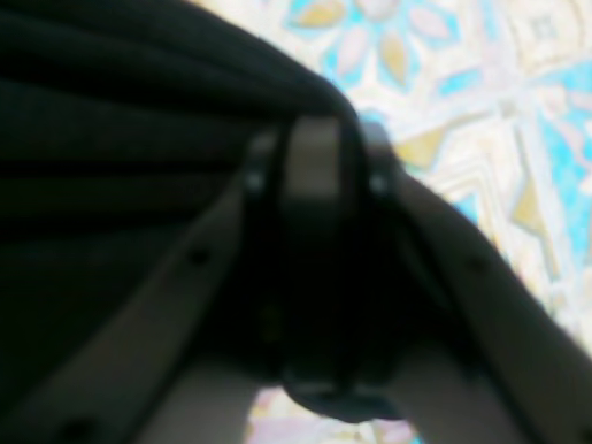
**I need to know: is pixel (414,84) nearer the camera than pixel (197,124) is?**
no

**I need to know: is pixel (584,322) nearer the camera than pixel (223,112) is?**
no

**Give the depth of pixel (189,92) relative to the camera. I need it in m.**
0.19 meters

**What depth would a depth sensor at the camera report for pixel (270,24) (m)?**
0.21 meters

